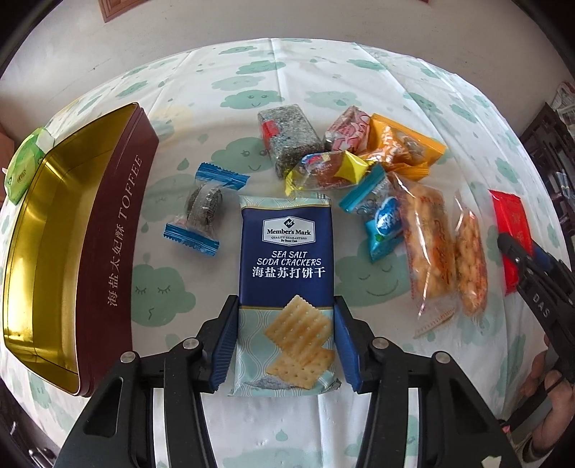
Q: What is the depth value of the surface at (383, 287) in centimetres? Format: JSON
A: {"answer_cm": 13.3}
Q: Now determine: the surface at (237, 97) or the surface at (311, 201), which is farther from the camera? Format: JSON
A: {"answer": "surface at (237, 97)"}
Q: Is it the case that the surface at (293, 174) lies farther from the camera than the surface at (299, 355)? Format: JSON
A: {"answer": true}
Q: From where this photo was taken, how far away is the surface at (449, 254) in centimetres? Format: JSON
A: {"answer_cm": 11.1}
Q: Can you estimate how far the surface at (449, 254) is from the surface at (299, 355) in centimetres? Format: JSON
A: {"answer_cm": 10.7}
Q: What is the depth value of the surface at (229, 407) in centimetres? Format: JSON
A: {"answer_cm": 10.4}
